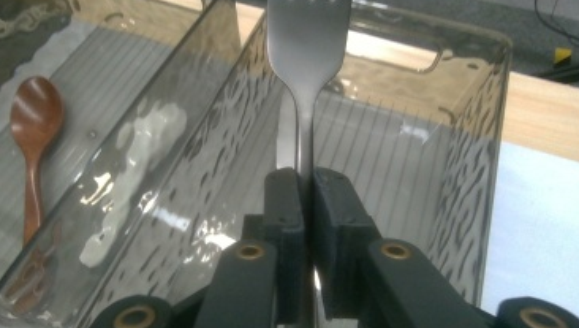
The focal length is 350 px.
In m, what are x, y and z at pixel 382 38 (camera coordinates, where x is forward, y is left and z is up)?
(0.250, -0.066, 0.089)

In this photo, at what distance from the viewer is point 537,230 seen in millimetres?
242

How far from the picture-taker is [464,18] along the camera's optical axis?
1.285 m

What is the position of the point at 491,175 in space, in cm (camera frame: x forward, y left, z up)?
(17.4, -9.9, -0.6)

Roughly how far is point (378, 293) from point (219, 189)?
192 millimetres

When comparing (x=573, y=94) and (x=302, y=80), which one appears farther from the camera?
(x=573, y=94)

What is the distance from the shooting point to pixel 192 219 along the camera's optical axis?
214 millimetres

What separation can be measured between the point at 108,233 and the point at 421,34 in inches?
9.52

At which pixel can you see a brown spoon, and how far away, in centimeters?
(35, 121), 25.3 centimeters

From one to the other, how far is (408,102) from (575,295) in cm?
16.8

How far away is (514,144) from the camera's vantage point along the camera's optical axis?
0.894ft

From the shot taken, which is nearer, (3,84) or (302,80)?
(302,80)

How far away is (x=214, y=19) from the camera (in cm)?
24.2

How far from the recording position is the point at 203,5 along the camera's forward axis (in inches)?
11.23

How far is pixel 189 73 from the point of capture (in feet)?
0.769

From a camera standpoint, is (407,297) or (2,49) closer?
(407,297)

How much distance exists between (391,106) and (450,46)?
0.210 feet

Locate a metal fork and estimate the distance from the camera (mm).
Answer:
(307, 30), 87 mm

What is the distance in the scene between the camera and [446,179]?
0.817ft
